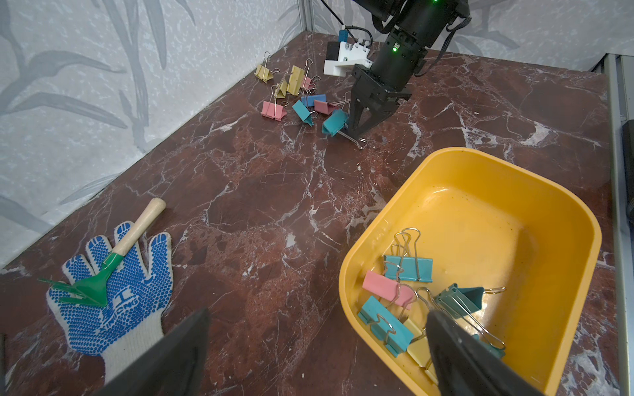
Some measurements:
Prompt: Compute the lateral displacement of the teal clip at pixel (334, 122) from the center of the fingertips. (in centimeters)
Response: right: 3.4 centimeters

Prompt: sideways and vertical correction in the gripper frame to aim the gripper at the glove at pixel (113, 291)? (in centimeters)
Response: left: 26.5 centimeters; down: 14.8 centimeters

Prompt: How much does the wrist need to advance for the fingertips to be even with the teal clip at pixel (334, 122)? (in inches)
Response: 13.6 inches

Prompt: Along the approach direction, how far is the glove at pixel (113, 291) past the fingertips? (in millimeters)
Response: 145 millimeters

